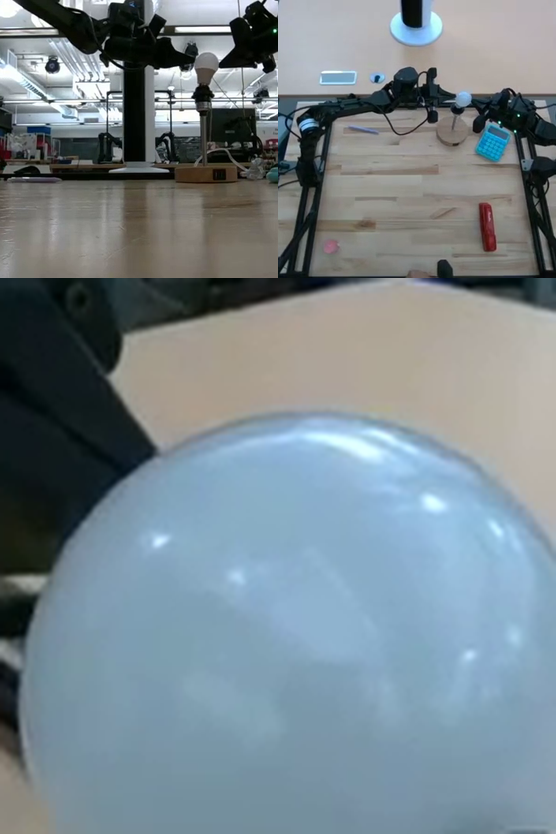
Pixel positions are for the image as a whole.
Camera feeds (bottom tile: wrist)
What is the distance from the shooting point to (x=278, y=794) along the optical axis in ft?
0.396

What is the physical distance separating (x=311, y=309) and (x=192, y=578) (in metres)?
1.287

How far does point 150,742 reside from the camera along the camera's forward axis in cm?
12.5

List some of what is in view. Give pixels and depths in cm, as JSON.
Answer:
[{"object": "bulb", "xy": [311, 697], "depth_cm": 12.1}]

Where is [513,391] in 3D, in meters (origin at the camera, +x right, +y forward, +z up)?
(0.209, 1.092, 0.144)

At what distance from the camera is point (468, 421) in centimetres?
102.4

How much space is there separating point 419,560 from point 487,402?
969mm

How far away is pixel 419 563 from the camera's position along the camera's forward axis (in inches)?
5.02

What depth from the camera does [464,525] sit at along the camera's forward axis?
13.2 cm

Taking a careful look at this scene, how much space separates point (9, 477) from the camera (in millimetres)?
154

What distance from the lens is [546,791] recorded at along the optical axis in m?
0.125

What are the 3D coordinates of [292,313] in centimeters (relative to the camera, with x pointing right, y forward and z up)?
(2.0, 137.1, 26.0)

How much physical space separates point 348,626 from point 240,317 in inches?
49.93

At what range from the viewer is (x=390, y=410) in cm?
106.3

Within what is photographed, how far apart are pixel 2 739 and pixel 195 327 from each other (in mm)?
785
